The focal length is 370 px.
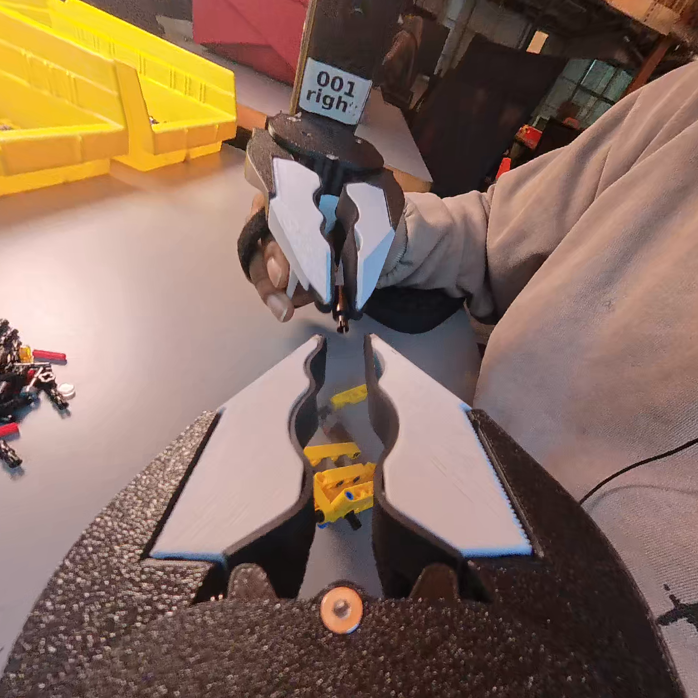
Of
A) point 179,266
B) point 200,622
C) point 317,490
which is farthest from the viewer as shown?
point 179,266

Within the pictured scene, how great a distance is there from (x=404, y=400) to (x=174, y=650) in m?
0.072

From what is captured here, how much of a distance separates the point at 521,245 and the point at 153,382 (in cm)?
35.1

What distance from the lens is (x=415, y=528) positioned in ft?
0.213

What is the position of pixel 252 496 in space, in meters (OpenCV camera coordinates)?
(-0.019, 0.030, 0.071)

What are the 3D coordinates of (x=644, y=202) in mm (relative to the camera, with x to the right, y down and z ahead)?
(182, -88, 232)

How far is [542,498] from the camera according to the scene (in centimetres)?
7.0

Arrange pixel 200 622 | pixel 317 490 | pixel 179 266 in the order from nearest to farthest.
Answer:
1. pixel 200 622
2. pixel 317 490
3. pixel 179 266

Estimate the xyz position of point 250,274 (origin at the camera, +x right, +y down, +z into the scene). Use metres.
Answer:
(-0.059, -0.043, 0.224)

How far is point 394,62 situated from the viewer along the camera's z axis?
3295mm

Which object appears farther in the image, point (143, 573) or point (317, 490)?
point (317, 490)

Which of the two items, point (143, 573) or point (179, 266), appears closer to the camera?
point (143, 573)

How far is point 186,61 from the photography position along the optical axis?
558 mm

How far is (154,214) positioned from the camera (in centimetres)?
39.1

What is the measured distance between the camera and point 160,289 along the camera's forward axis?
11.98 inches

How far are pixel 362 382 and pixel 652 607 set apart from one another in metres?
0.211

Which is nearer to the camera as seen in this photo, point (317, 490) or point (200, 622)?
point (200, 622)

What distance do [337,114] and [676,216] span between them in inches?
8.35

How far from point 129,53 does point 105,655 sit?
0.746m

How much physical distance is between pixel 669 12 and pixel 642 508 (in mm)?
7728

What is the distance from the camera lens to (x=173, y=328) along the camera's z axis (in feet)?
0.902

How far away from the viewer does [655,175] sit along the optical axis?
0.235m

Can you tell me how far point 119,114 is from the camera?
0.391 metres
